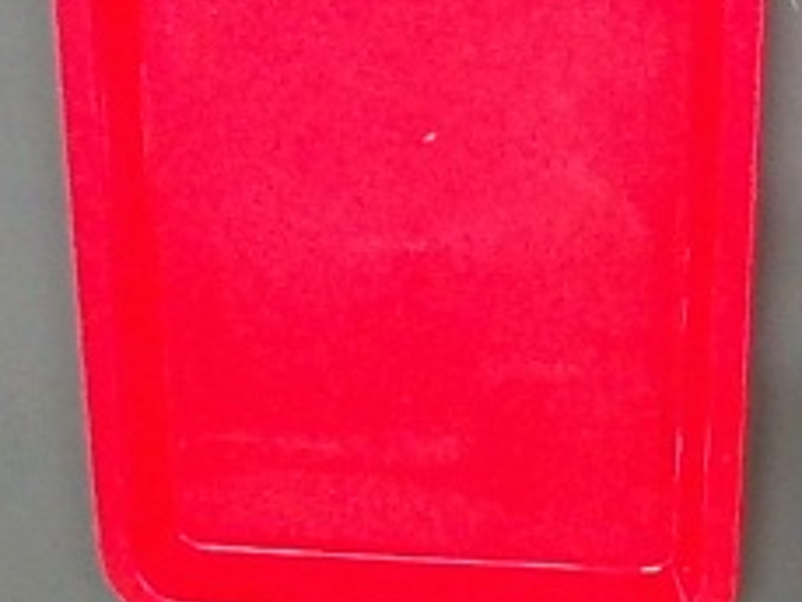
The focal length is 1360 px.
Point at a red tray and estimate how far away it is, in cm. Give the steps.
Location: (411, 78)
Endpoints: (75, 236), (751, 236)
Apparent size = 751 − 75 = 676 px
Actual size ≈ 26.9 cm
Distance from the camera = focal length × actual size ÷ apparent size = 1360 × 26.9 ÷ 676 = 54.1 cm
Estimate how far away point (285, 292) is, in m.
0.561
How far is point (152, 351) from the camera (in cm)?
56.9
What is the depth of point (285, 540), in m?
0.588
